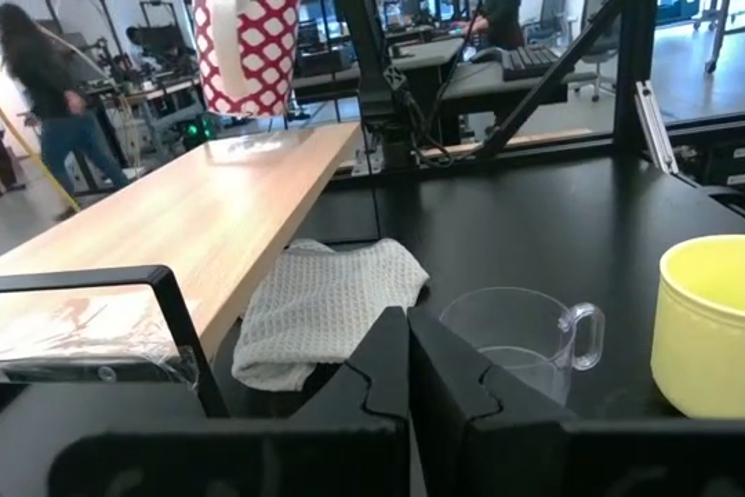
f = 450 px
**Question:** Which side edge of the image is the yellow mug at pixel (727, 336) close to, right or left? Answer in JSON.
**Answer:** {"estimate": "right"}

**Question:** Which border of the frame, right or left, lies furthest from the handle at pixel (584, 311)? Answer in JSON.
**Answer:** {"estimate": "left"}

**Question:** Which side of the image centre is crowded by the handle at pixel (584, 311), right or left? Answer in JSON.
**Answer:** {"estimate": "right"}

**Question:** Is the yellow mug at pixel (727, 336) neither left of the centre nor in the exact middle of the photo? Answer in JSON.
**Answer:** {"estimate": "yes"}

